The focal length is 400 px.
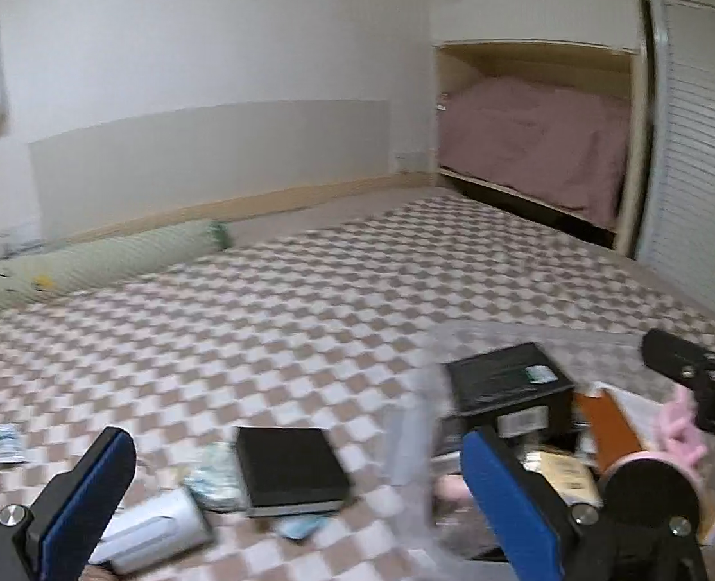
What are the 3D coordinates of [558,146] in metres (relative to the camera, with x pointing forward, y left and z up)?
(1.051, -0.634, 0.446)

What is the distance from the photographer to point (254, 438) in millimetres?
400

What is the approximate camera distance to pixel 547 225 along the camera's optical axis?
1243 millimetres

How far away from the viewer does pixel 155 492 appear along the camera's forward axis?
38.6cm

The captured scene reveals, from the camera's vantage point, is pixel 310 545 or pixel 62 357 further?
pixel 62 357

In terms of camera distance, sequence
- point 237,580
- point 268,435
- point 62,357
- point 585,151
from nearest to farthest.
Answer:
point 237,580, point 268,435, point 62,357, point 585,151

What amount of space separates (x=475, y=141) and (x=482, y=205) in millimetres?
238

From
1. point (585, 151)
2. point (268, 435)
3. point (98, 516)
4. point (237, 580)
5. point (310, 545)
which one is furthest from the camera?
point (585, 151)

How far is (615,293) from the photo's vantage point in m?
0.832

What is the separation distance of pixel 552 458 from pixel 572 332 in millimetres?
151

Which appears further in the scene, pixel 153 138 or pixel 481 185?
pixel 481 185

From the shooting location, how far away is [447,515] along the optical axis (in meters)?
0.279

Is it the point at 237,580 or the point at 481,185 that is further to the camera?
the point at 481,185

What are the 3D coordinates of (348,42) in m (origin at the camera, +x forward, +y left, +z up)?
(1.132, -0.001, 0.827)

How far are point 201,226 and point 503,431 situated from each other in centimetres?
97.3

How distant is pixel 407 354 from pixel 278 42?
0.980m

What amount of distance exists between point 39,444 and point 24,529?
566mm

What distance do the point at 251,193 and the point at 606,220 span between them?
107.2 cm

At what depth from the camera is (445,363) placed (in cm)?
34.2

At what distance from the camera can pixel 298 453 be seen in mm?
409

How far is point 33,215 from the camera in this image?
796mm

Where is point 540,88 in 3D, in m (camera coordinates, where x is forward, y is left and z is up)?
(1.103, -0.640, 0.678)

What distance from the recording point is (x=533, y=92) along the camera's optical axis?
111.5 cm
